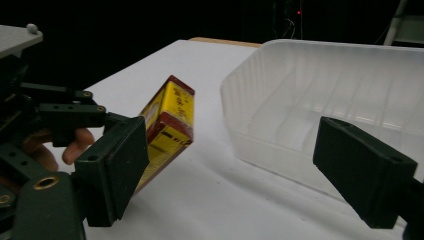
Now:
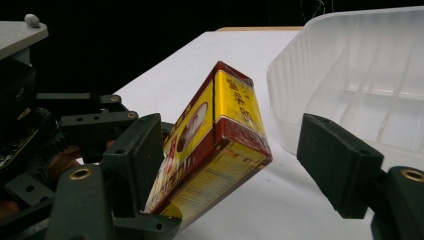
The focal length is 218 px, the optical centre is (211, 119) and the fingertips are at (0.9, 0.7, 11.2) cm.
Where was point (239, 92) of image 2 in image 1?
[181, 97]
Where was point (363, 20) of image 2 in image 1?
[306, 48]
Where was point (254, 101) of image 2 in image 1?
[191, 104]
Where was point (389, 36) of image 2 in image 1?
[325, 64]
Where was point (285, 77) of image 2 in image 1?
[238, 91]
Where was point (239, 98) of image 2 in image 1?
[179, 101]
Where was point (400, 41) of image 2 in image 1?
[333, 68]
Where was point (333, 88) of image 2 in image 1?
[279, 103]
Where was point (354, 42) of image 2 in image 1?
[300, 66]
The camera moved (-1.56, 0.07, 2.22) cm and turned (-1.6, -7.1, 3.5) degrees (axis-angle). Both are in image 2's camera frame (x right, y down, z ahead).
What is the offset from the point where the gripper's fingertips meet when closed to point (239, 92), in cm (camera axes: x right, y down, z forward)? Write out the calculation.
Same point in image 1: (181, 97)
Lens distortion: small
Without the rotation = (181, 97) rotated by (1.6, 7.1, -3.5) degrees = (207, 92)
Parallax in x = 207 - 239 = -32 px
Pixels from centre = 207 - 211 = -4 px
Depth = (focal length * move right - pixels from centre * move ahead) / parallax = (218 * (-1.56) - (-4) * 2.22) / (-32) = (-340.08 - (-8.88)) / (-32) = -331.2 / (-32) = 10.3 cm
Right of the camera = (x - centre x) * depth / focal length = (239 - 211) * 10.3 / 218 = 1.3 cm
Down from the camera = (y - centre y) * depth / focal length = (92 - 119) * 10.3 / 218 = -1.3 cm
Offset = (right, down, depth) - fingertips = (1.3, -1.3, 10.3) - (0.9, 0.7, 11.2) = (0.4, -2.0, -0.9) cm
Between the fingers? no
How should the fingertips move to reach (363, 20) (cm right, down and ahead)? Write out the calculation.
Same point in image 1: (306, 48)
Lens distortion: small
Without the rotation = (306, 48) rotated by (1.6, 7.1, -3.5) degrees = (336, 29)
Parallax in x = 336 - 363 = -27 px
Pixels from centre = 336 - 211 = 125 px
Depth = (focal length * move right - pixels from centre * move ahead) / parallax = (218 * (-1.56) - 125 * 2.22) / (-27) = (-340.08 - 277.5) / (-27) = -617.58 / (-27) = 22.9 cm
Right of the camera ≈ 16.1 cm
Down from the camera ≈ -10.5 cm
Offset = (right, down, depth) - fingertips = (16.1, -10.5, 22.9) - (0.9, 0.7, 11.2) = (15.2, -11.2, 11.7) cm
Between the fingers? no
